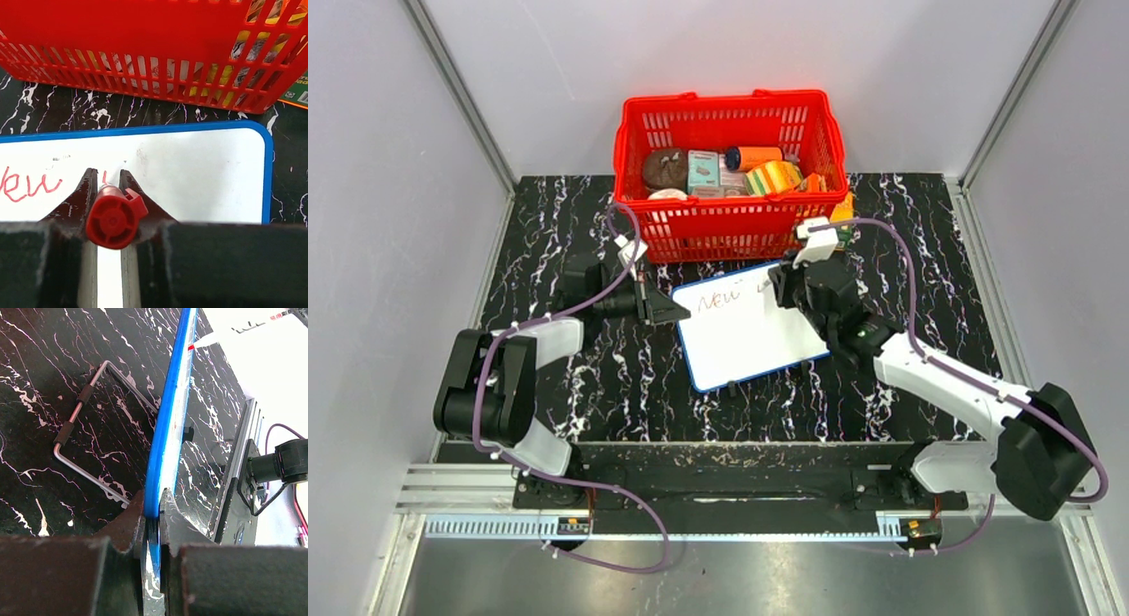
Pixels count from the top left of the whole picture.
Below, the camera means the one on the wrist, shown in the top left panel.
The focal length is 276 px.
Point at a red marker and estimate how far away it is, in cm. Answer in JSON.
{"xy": [112, 219], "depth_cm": 7.6}
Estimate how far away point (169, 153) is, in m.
0.212
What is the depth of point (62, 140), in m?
0.223
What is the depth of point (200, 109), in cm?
37.7
